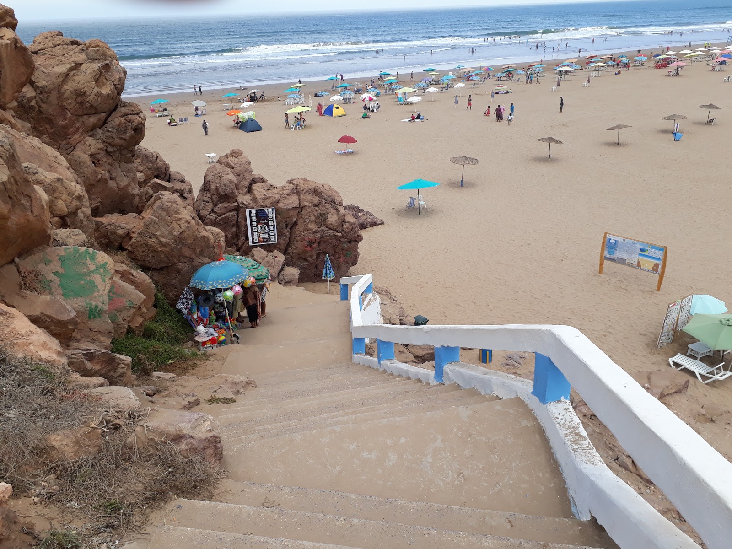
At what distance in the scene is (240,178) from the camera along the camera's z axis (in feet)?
43.7

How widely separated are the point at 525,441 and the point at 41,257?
18.2 feet

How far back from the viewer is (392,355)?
652 cm

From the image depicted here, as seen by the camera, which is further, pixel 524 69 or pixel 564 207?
pixel 524 69

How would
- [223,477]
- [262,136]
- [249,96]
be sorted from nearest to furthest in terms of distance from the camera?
[223,477]
[262,136]
[249,96]

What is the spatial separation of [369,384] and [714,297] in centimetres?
1109

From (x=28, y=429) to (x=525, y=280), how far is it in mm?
13113

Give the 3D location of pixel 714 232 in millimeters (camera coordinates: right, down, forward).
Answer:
(10992, -1319, 16328)

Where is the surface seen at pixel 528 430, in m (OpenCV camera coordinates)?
(0.93, 0.90, 2.98)

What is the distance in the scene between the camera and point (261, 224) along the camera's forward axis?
12977mm

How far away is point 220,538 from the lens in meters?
2.19

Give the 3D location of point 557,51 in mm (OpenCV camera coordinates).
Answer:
(26689, -31016, 72062)

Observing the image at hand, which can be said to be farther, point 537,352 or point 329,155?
point 329,155

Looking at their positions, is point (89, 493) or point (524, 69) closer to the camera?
point (89, 493)

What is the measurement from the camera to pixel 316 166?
2539cm

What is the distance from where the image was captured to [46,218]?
5.61 meters

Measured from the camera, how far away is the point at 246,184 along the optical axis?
43.8 ft

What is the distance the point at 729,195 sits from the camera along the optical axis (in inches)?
757

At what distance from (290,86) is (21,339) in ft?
165

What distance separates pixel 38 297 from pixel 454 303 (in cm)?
973

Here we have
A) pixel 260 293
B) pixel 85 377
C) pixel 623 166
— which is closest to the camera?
pixel 85 377

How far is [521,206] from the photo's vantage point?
19812mm

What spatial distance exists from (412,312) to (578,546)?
10.9 meters
